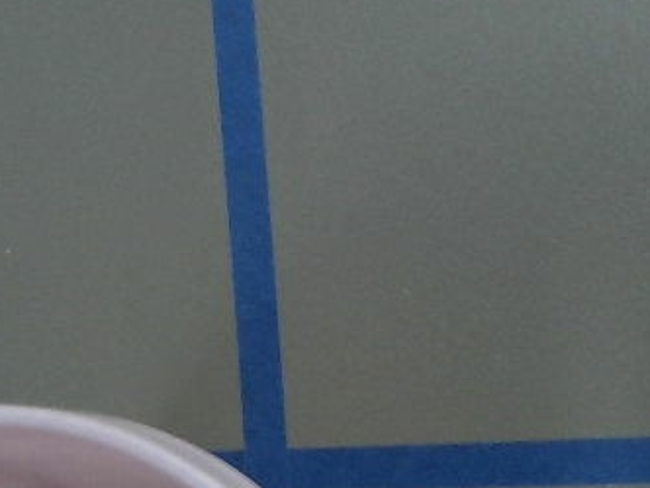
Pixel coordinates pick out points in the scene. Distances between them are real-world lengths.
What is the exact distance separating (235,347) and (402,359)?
3.8 cm

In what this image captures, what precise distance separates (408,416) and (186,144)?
8.0 centimetres

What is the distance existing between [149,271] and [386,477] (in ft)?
0.236

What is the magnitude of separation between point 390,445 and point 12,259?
99mm

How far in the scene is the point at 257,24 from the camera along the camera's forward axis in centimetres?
20.8

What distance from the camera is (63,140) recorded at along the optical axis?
213 mm

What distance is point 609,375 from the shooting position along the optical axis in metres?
0.197

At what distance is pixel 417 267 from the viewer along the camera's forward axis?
203 millimetres

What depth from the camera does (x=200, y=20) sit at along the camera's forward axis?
210 mm

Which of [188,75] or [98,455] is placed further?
[188,75]

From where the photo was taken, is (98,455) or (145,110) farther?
(145,110)

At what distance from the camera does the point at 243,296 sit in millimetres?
207

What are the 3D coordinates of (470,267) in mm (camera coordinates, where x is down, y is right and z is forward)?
(5, 32, 201)

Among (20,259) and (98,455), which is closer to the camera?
(98,455)

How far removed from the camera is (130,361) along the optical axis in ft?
0.690

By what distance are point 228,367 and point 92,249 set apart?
42 mm

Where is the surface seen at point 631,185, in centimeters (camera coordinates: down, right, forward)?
(-1.3, 6.6, 19.8)

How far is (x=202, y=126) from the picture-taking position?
0.210 meters

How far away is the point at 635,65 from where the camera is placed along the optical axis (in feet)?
0.650

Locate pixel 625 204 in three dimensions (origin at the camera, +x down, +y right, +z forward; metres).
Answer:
(-0.008, 0.065, 0.198)

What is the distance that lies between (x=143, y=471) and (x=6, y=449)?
2.8cm
